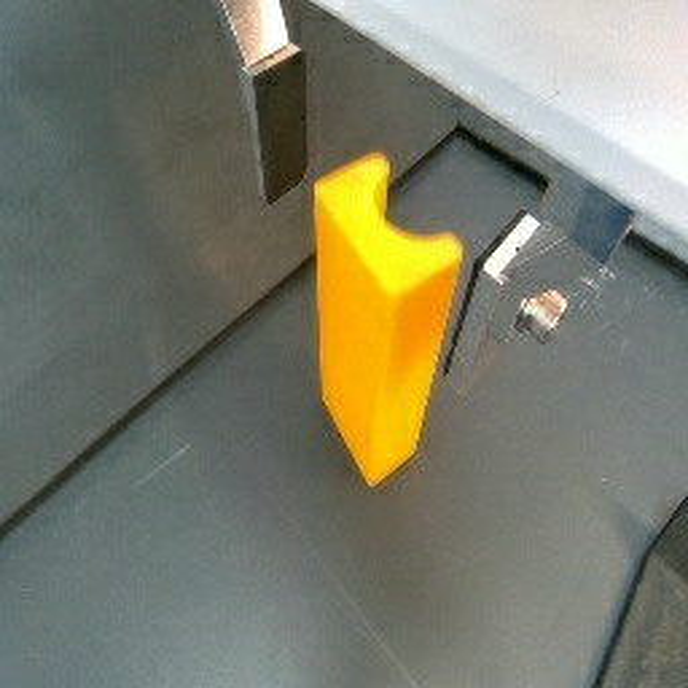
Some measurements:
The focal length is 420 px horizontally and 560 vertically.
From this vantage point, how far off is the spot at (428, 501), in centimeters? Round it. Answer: 20cm.
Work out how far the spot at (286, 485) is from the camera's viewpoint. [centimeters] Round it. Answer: 20cm.
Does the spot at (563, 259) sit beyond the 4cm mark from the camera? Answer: Yes.
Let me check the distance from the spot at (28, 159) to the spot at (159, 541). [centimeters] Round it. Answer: 14cm.
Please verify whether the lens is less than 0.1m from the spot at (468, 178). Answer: No.
